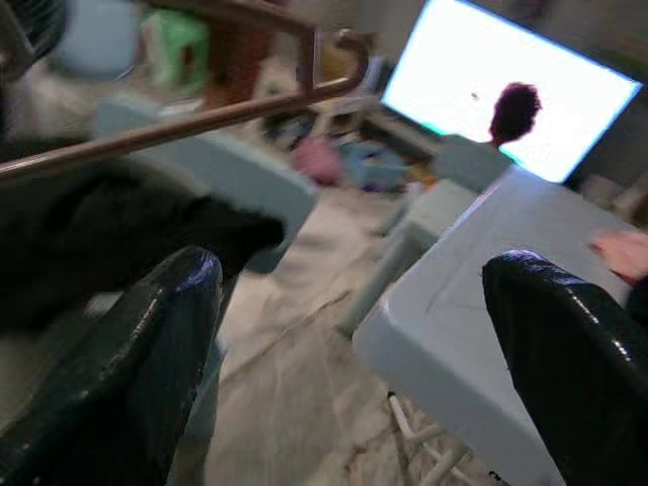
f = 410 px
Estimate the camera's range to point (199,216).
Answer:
49.4 centimetres
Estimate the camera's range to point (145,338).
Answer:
6.4 centimetres
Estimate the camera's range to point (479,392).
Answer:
22.7 centimetres
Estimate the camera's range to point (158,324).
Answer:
6.7 centimetres
